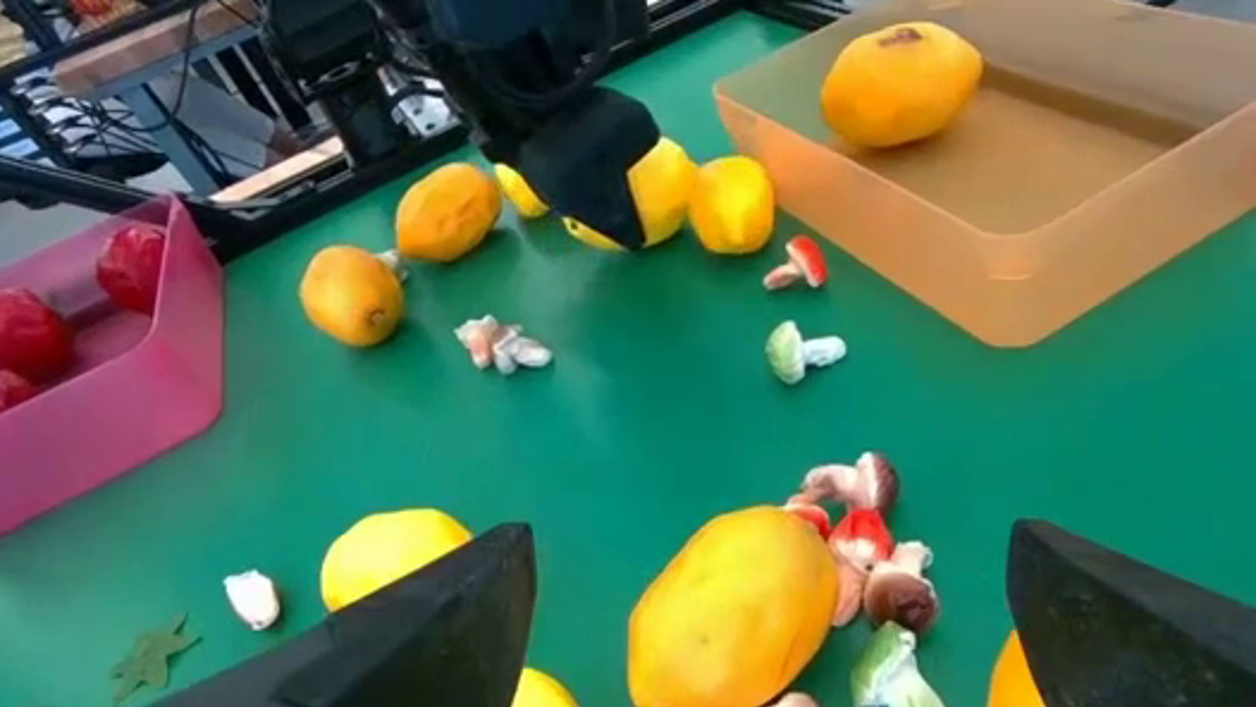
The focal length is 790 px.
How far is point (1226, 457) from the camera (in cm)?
28.5
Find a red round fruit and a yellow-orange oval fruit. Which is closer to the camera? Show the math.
Red round fruit: pixel (127, 263), depth ≈ 57.2 cm
Yellow-orange oval fruit: pixel (734, 610), depth ≈ 23.6 cm
Depths: 23.6 < 57.2
Closer to the camera: yellow-orange oval fruit
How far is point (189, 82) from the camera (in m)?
1.82
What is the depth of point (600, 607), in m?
0.31
